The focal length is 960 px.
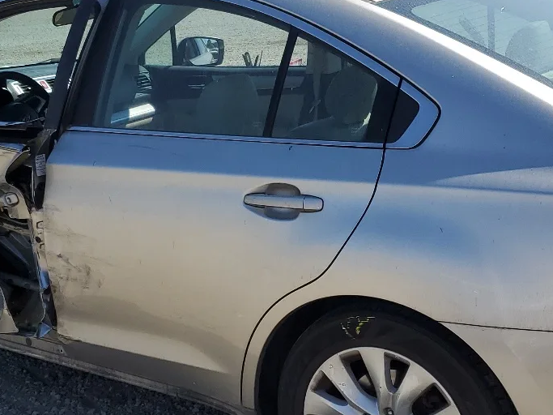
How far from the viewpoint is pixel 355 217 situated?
2.76 meters

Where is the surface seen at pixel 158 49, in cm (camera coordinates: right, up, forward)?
(-44, 59, 362)

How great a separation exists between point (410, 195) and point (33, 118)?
66.3 inches

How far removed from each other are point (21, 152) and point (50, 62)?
179 cm

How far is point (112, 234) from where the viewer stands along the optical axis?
3275 mm

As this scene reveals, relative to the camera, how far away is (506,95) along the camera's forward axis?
2.70 meters

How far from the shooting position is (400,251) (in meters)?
2.67

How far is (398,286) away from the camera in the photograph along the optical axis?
267cm

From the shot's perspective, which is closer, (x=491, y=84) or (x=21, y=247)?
(x=491, y=84)

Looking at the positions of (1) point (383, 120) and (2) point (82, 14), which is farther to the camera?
(2) point (82, 14)

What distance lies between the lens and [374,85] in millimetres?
2877

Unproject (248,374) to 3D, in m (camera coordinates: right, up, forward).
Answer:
(-0.09, -0.54, 3.11)

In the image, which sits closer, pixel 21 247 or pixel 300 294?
pixel 300 294

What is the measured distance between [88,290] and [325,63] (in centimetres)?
118

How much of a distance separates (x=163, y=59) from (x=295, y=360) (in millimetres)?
1301

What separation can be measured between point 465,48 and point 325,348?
0.99m

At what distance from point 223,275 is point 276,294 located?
0.68ft

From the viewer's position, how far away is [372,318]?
2.78 metres

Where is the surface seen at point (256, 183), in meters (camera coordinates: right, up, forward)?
(-0.06, 0.07, 2.96)

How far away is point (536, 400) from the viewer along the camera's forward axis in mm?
2550

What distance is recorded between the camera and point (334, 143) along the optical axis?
2.89 metres
